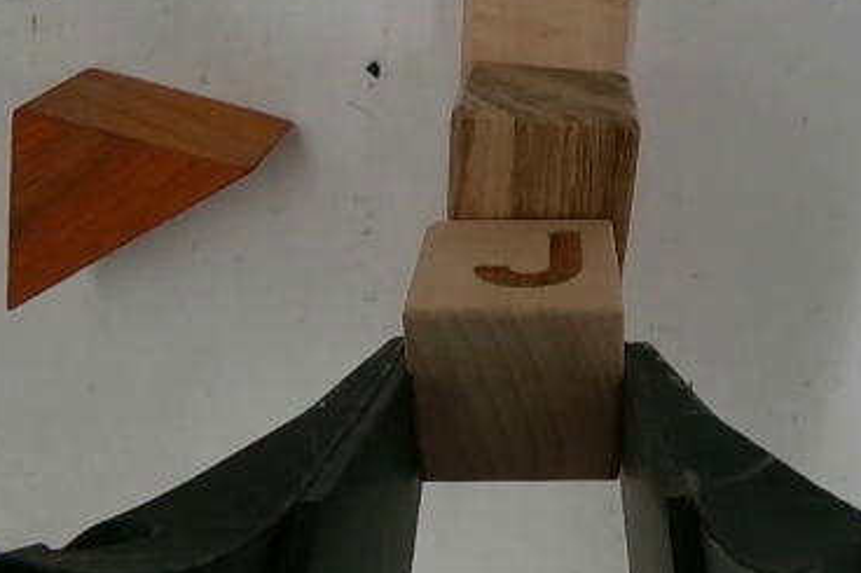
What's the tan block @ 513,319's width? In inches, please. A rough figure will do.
1
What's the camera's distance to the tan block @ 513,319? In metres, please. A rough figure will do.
0.12
